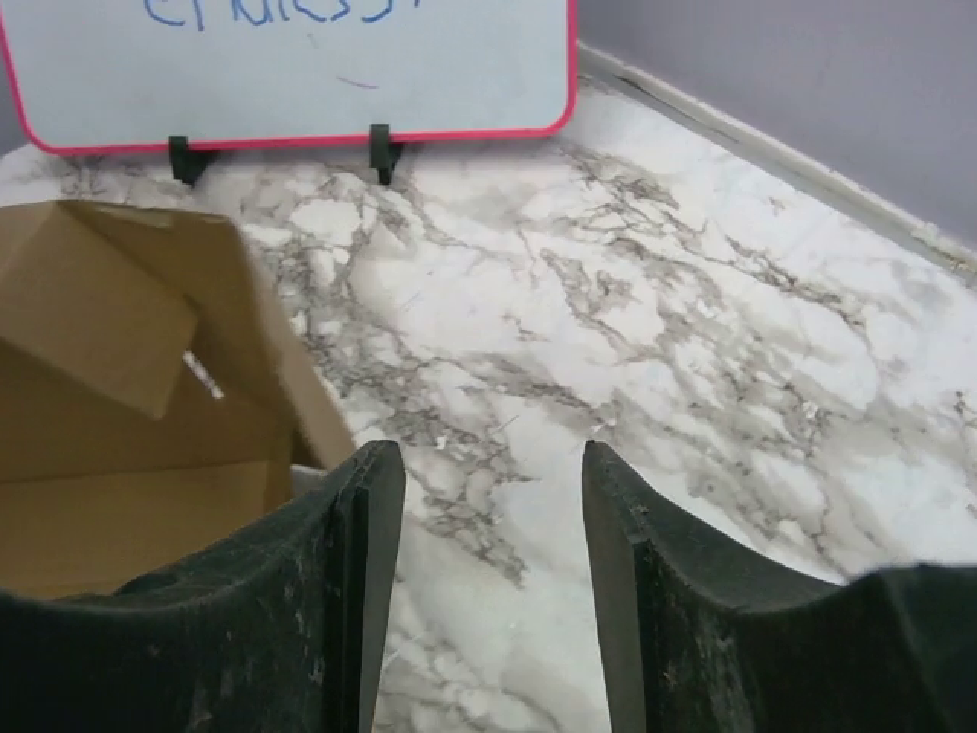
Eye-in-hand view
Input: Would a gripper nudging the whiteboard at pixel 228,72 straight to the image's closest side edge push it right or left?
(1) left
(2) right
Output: 1
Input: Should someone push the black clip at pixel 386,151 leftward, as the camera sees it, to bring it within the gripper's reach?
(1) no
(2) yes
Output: 1
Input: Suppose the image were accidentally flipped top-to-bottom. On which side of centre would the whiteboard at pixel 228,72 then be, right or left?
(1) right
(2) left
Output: 2
